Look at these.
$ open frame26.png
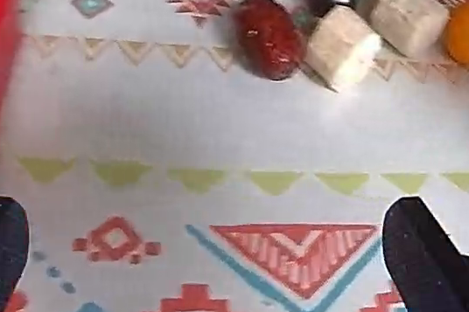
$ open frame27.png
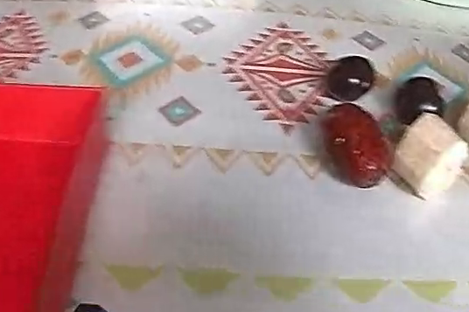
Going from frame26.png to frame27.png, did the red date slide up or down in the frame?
down
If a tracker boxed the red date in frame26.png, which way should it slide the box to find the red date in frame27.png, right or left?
right
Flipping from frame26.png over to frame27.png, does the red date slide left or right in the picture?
right
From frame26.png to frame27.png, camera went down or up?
up
